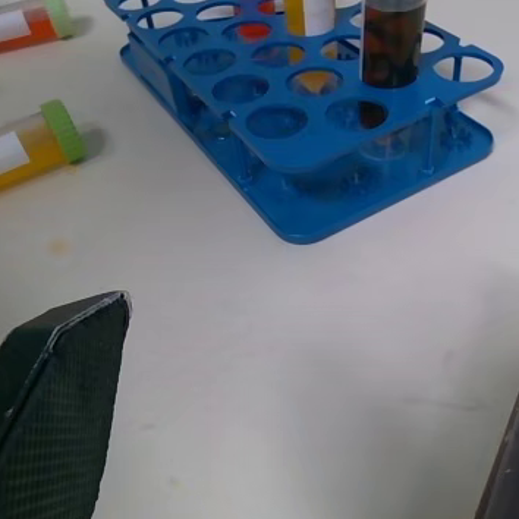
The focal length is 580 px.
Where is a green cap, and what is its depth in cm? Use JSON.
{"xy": [54, 112], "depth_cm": 32.0}
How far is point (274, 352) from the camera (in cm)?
22.6
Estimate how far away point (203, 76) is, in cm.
29.5
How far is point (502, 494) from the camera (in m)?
0.157
